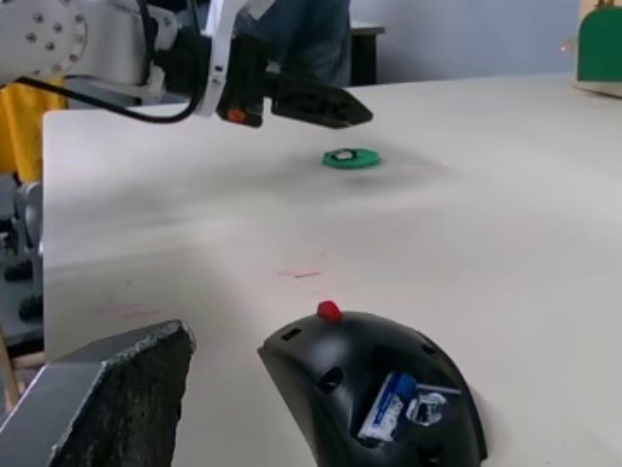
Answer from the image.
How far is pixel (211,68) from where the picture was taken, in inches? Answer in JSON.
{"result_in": 18.5}
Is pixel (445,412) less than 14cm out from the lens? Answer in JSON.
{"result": false}
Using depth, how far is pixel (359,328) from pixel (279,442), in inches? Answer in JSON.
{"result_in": 2.1}
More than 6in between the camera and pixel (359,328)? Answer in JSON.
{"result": true}
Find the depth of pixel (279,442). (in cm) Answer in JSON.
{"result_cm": 24.6}
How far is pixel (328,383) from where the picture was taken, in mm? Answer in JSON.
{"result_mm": 234}
